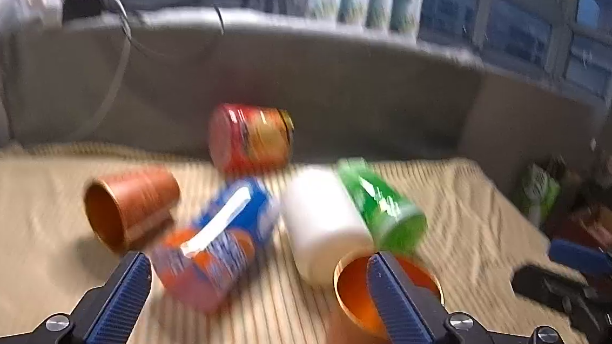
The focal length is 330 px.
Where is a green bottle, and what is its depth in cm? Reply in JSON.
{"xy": [396, 224], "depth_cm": 28.7}
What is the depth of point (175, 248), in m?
0.226
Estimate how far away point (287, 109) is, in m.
0.491
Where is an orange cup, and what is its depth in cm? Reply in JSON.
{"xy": [126, 205], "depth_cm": 27.1}
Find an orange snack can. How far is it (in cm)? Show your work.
Location: (249, 139)
Edges: (208, 138), (291, 141)
Apparent size = √((291 - 208)² + (141 - 138)²) = 83 px
True size ≈ 11.1 cm
Depth = focal length · true size / apparent size = 330 · 11.1 / 83 = 44.1 cm
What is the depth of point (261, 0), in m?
0.521
